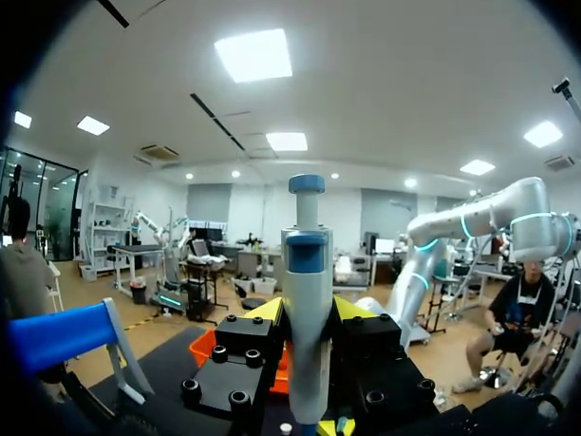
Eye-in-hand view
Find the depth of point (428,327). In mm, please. 1871mm
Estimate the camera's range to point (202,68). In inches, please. 56.1in
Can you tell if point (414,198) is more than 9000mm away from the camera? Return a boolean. false
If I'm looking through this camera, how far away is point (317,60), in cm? 136.9cm
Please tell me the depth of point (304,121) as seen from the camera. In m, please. 2.471m
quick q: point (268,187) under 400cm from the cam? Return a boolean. false
